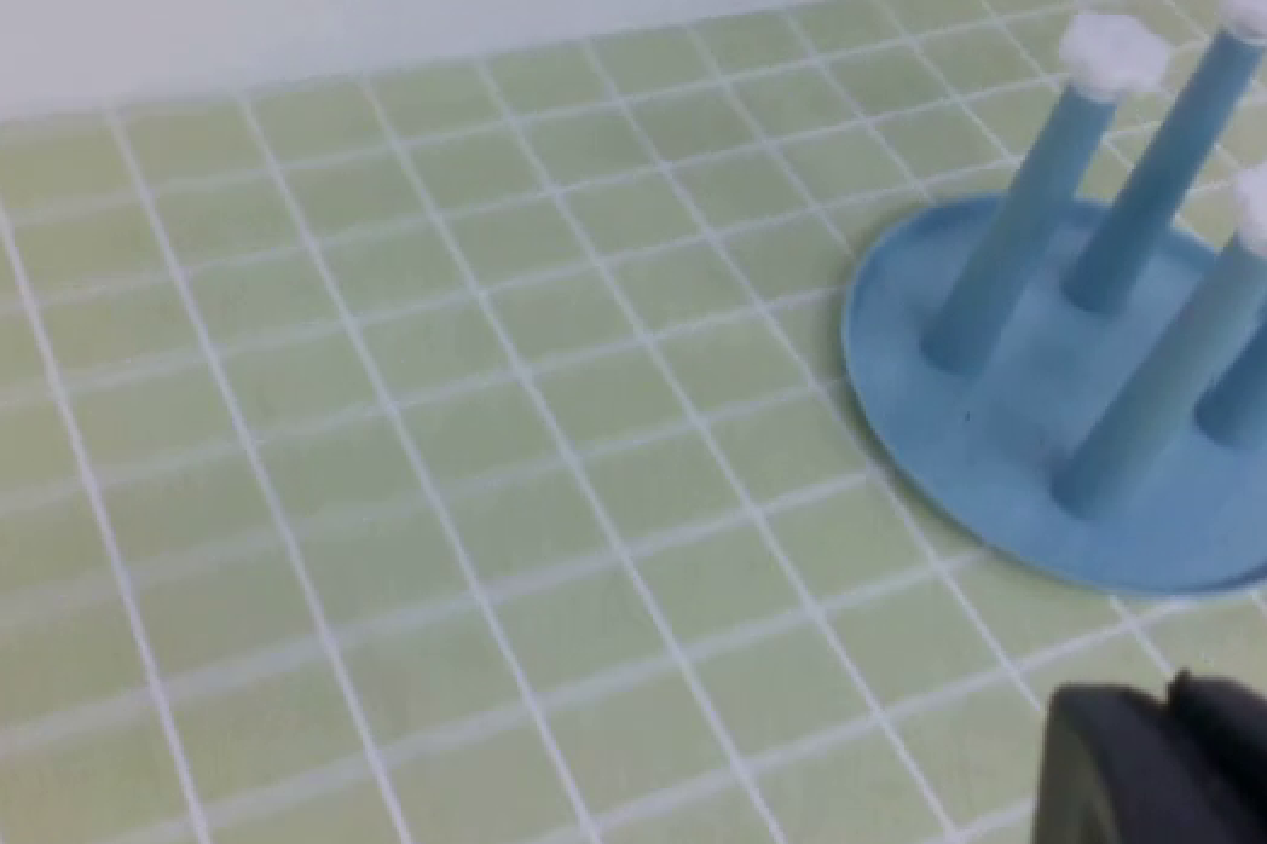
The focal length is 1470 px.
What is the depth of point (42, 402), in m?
0.463
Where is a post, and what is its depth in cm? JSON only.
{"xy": [1113, 56], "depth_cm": 44.7}
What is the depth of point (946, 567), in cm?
46.7
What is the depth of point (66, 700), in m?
0.400
